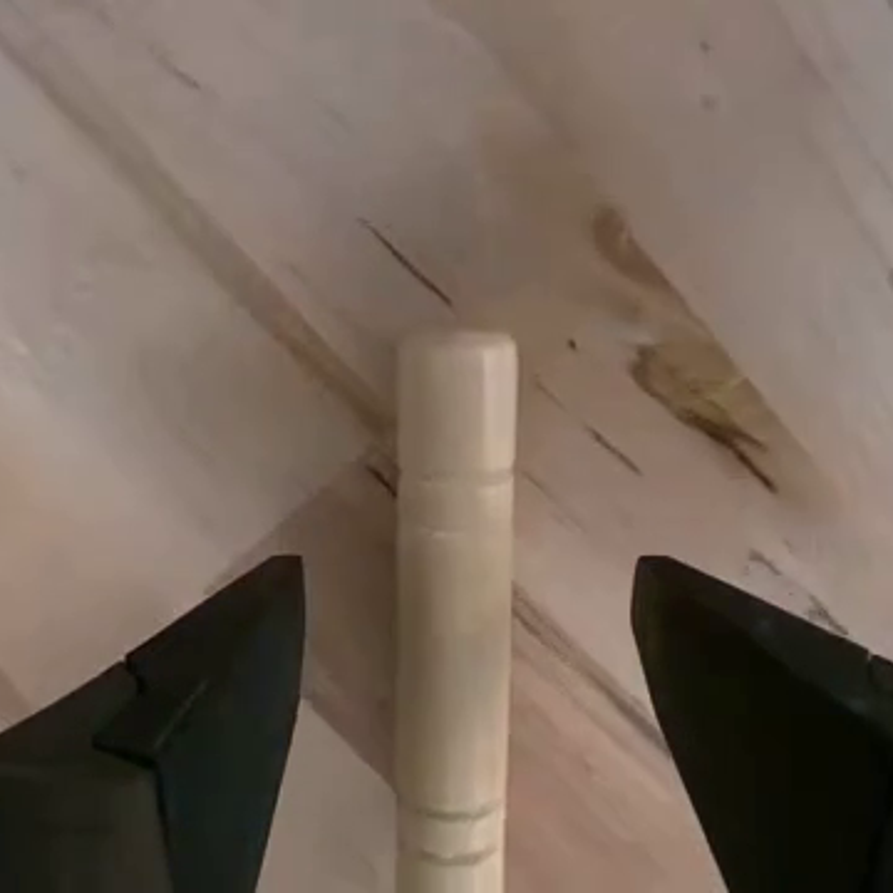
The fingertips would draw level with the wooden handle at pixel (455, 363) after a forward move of 1.0 cm.
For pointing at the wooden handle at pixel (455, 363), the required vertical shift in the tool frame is up.
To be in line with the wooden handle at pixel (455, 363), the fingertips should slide 0.4 cm left.
